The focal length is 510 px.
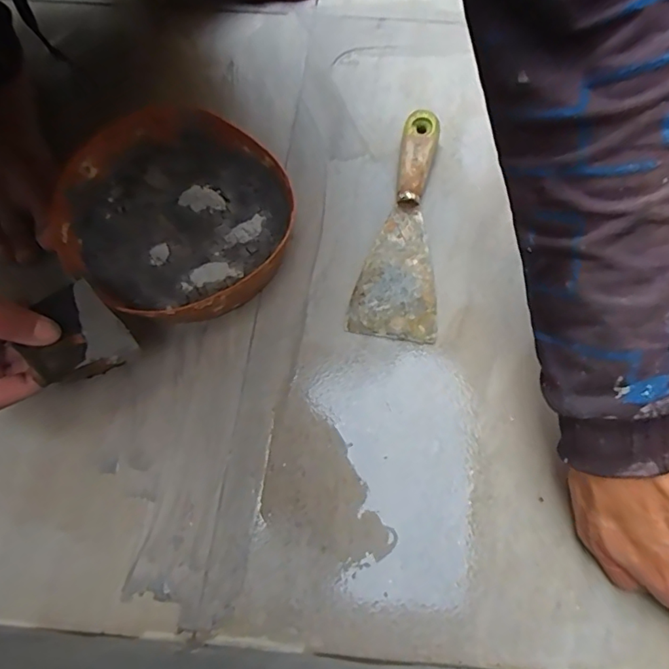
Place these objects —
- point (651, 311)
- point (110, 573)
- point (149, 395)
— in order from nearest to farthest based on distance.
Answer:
1. point (651, 311)
2. point (110, 573)
3. point (149, 395)

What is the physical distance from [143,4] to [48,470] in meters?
0.486

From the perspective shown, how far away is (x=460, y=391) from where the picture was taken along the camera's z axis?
0.374 meters

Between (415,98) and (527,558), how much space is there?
40.1cm

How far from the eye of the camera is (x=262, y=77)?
0.498 metres

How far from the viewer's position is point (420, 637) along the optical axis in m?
0.323

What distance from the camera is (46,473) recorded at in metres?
0.375

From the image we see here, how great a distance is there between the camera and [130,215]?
0.429 m

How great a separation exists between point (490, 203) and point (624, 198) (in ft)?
0.692

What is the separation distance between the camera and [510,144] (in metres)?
0.272

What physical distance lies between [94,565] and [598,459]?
0.324m

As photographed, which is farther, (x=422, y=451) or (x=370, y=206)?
(x=370, y=206)

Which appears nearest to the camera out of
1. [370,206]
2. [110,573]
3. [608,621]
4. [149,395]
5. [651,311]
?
[651,311]

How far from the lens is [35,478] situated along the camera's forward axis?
37.4 cm

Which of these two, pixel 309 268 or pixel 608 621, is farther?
pixel 309 268

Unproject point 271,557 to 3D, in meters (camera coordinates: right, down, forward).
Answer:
(-0.042, 0.149, 0.344)

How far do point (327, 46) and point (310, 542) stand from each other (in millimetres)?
455

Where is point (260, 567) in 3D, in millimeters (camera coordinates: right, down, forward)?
(-49, 154, 343)

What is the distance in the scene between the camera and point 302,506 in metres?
0.355

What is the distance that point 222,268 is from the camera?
39.9cm

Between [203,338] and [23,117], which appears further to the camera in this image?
[23,117]

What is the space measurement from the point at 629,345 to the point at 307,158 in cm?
31.9

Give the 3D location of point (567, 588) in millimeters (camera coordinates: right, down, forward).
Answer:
(151, 164, 325)
